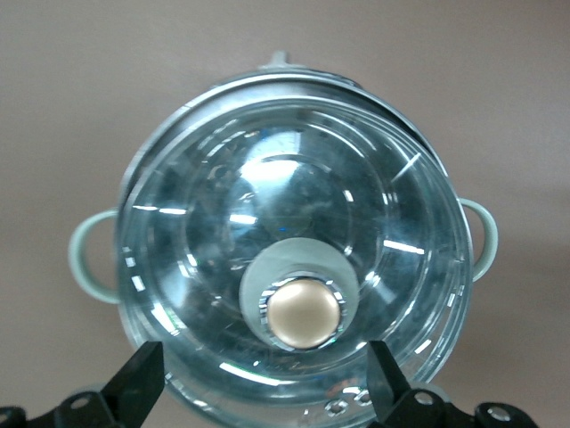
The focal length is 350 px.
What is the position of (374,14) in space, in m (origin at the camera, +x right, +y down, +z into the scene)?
(0.084, -0.196, 0.330)

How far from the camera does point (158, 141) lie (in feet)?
0.720

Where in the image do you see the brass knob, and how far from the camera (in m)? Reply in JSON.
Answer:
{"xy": [304, 313], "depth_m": 0.176}

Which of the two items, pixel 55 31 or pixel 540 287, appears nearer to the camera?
pixel 55 31

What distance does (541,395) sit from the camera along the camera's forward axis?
0.429 metres

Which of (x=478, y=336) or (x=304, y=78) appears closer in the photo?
(x=304, y=78)

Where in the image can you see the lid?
(293, 206)

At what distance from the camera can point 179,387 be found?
0.241m

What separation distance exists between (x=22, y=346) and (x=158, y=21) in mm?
379

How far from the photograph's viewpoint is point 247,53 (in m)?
0.332

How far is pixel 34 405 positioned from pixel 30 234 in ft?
0.678

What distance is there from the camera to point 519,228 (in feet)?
1.248

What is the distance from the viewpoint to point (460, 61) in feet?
1.120

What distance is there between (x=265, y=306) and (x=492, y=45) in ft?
1.134

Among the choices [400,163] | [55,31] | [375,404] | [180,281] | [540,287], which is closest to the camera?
[375,404]

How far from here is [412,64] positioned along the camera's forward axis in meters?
0.340

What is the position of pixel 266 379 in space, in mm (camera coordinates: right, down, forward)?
(-16, 119, 255)

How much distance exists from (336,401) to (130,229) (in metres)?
0.189

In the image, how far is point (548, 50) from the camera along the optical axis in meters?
0.343
